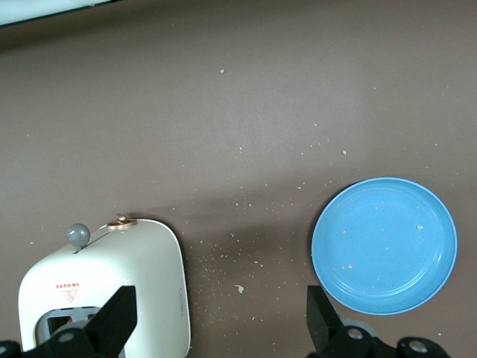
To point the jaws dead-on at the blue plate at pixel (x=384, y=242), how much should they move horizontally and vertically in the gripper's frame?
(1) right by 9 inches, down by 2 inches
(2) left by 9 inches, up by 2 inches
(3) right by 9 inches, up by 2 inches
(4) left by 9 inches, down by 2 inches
(1) right by 9 inches, down by 2 inches
